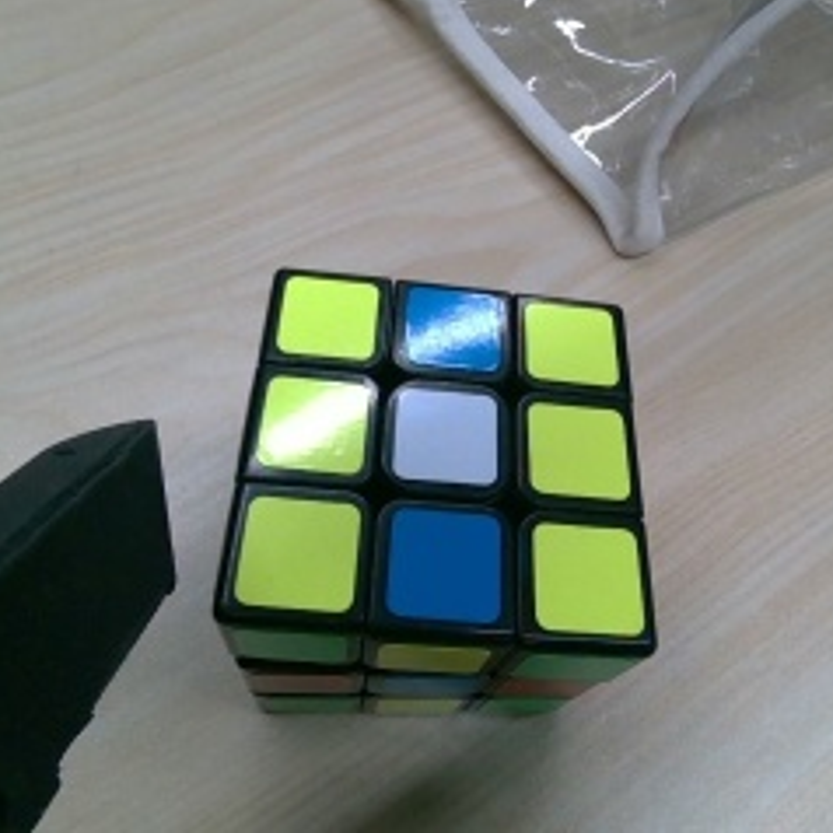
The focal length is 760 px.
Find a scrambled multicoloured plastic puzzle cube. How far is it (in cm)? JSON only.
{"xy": [435, 575], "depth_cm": 9.7}
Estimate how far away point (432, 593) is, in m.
0.095
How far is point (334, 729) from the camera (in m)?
0.138
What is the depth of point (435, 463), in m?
0.104
